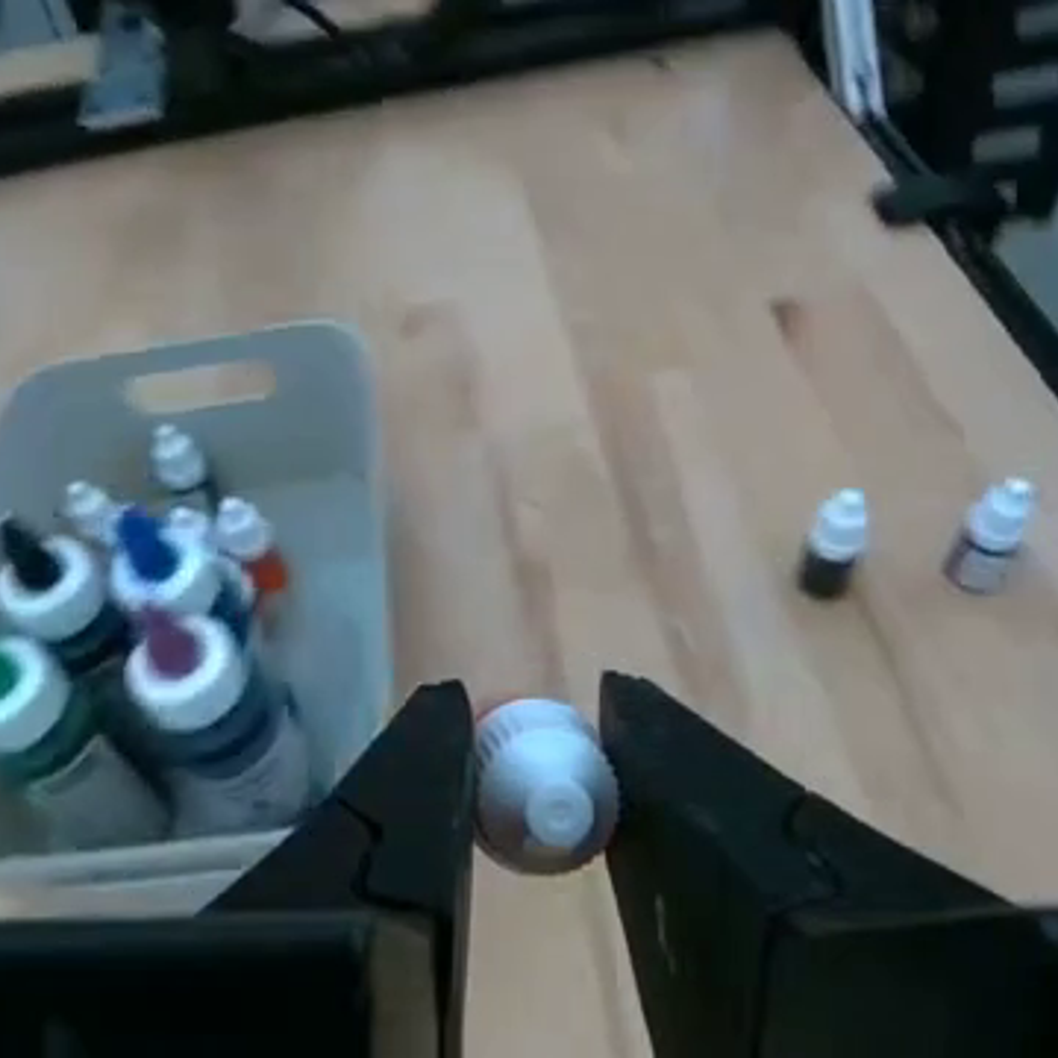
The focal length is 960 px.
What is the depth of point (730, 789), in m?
0.08
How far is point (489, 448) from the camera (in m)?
0.42
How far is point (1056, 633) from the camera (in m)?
0.34
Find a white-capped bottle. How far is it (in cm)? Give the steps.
Pixel: (542, 768)
Opposite edges: (548, 700), (548, 871)
Apparent size = 871 - 700 = 171 px
True size ≈ 1.8 cm
Depth = focal length * true size / apparent size = 960 * 1.8 / 171 = 10.1 cm
